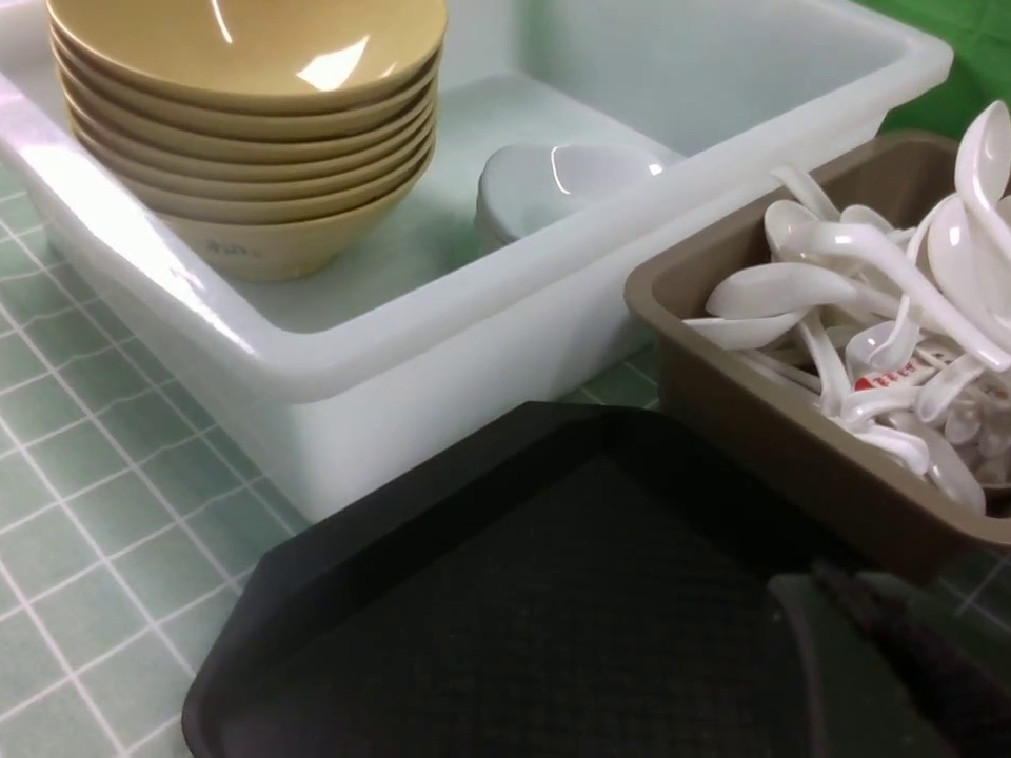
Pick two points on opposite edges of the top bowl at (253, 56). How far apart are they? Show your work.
Real size ≈ 16.9 cm
Opposite edges: (94, 57), (430, 57)
Size in the image = 430 - 94 = 336 px
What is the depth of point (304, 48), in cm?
57.0
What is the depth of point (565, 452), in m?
0.51
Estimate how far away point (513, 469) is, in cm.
49.0
